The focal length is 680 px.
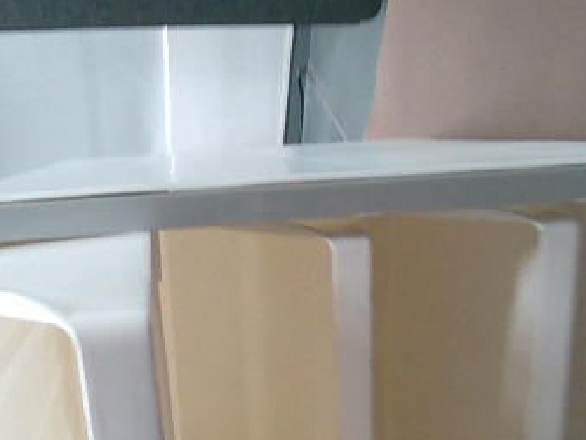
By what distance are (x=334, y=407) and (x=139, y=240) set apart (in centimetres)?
10.2

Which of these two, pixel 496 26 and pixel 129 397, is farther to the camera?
pixel 496 26

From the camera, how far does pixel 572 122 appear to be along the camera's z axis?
1.232 ft

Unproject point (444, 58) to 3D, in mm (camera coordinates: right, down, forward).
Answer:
(109, -116, 527)

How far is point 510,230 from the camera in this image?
24.4cm

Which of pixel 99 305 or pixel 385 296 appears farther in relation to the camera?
pixel 385 296

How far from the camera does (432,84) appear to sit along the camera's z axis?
547mm

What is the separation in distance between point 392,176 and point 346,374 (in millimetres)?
64

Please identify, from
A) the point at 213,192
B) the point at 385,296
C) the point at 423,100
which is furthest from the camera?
the point at 423,100

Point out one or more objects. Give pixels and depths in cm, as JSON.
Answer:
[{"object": "white wall", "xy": [129, 400], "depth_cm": 11.2}]

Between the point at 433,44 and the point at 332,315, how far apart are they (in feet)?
1.21

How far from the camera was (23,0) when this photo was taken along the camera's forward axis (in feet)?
7.99

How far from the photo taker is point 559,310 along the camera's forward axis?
23.0 cm

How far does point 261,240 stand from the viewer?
30.1 centimetres

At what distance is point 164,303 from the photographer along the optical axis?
325mm

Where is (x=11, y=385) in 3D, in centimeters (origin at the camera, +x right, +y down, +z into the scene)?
(-10.4, 6.1, 23.5)

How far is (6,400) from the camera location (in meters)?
0.23
